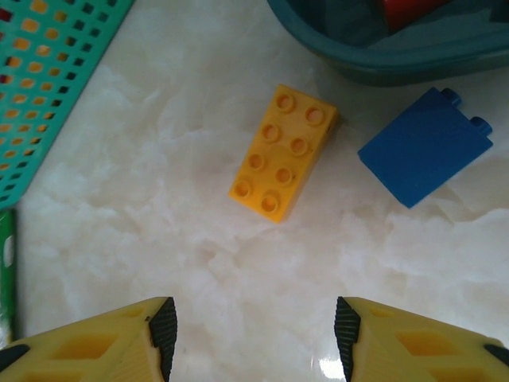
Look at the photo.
Hey, if someone wanted to slide the blue lego at pixel (425, 147) so it lines up with the gripper, would they push it right or left in the photo?
Answer:
left
In the picture, would the blue lego at pixel (425, 147) be moved right or left to get to the yellow lego at pixel (285, 151)?
Answer:
left
For the gripper to avoid the yellow lego at pixel (285, 151), is the correct image-space direction down or up?
Answer:
down
